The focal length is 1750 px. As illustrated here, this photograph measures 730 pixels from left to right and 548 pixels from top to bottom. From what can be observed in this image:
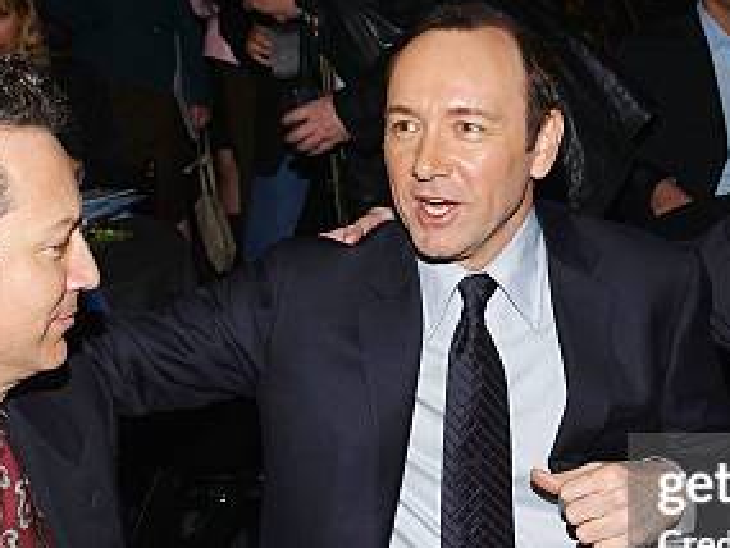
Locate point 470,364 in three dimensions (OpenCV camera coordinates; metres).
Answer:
(0.17, 0.14, 2.77)

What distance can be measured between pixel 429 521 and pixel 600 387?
357 mm

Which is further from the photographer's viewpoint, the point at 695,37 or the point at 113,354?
the point at 695,37

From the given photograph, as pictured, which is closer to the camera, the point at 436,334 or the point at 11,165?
the point at 11,165

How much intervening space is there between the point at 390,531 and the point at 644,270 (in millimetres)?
626

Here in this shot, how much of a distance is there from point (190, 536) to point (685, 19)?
2585mm

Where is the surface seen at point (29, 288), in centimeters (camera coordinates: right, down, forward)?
(-42, 2, 223)

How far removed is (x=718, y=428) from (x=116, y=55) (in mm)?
4508

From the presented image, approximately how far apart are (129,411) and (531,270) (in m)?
0.70

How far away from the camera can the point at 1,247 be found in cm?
221

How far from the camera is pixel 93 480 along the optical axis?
2522 millimetres

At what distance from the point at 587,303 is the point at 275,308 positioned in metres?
0.52

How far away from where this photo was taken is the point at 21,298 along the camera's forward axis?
7.31 feet

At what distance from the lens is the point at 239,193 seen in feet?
22.3

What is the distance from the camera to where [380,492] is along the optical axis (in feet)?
9.04

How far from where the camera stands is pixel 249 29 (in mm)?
5908

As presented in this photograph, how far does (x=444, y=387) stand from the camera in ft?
9.22

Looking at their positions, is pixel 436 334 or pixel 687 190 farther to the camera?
pixel 687 190

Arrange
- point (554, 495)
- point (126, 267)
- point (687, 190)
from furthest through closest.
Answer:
point (687, 190) > point (126, 267) > point (554, 495)

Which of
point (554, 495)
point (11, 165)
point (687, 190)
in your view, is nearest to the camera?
point (11, 165)

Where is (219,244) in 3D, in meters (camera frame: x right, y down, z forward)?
(-0.52, -0.10, 6.31)

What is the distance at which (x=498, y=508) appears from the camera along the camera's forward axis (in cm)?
274

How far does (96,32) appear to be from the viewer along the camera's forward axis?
7.05 meters
